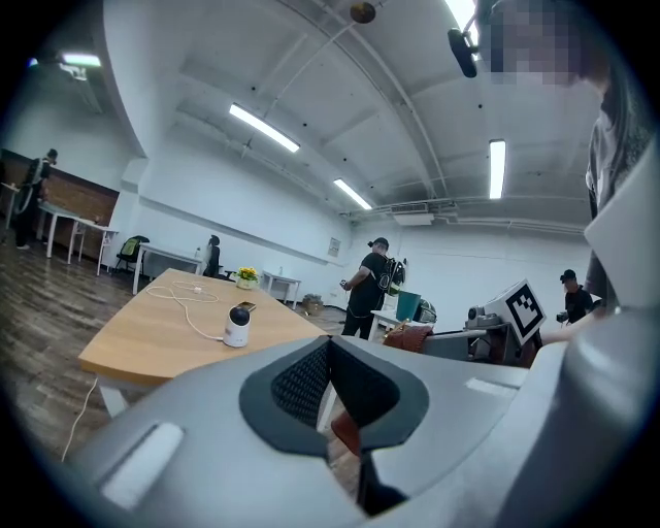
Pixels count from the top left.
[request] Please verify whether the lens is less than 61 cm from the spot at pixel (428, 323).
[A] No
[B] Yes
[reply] A
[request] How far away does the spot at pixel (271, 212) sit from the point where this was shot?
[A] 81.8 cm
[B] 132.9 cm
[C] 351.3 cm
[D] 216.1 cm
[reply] C
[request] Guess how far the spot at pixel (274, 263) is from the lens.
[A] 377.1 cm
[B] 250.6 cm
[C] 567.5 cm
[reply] A
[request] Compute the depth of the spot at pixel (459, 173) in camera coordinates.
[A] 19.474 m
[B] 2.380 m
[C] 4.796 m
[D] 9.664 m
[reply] B
